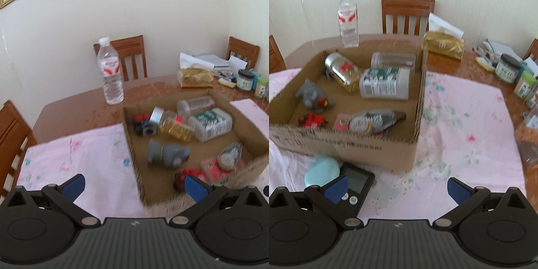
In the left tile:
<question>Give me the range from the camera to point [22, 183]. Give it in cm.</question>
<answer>29.5</answer>
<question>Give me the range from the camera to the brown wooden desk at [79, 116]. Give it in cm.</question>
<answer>48.6</answer>
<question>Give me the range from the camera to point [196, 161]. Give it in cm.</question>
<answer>27.5</answer>
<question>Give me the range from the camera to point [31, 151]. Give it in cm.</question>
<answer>37.7</answer>
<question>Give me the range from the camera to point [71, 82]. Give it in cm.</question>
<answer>116.2</answer>
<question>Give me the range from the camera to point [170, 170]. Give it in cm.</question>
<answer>27.1</answer>
